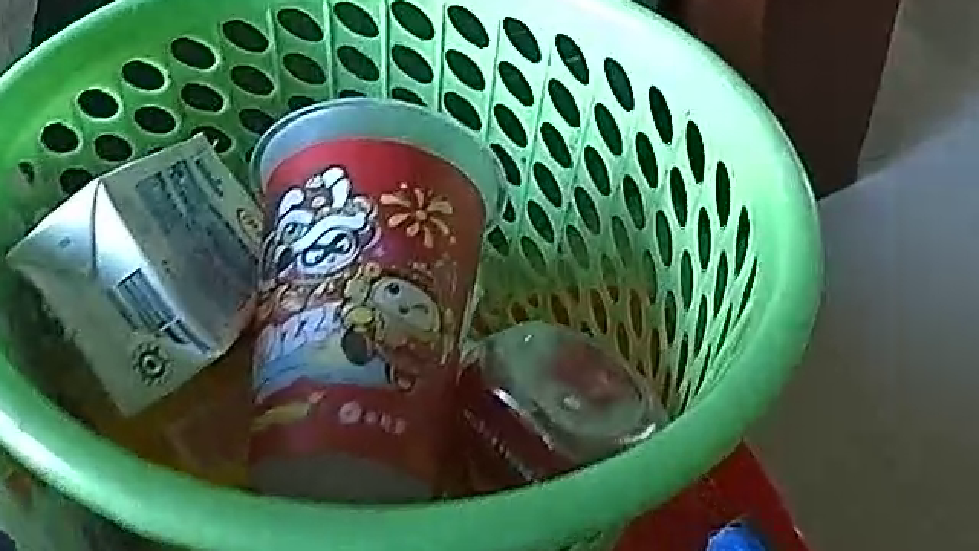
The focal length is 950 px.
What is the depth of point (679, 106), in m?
0.32
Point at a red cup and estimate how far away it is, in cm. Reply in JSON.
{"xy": [360, 291], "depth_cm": 27.9}
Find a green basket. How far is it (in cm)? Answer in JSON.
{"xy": [757, 215], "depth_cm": 27.1}
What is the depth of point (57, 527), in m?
0.21
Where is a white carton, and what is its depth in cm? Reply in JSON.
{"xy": [138, 260], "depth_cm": 27.0}
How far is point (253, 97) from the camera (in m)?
0.40
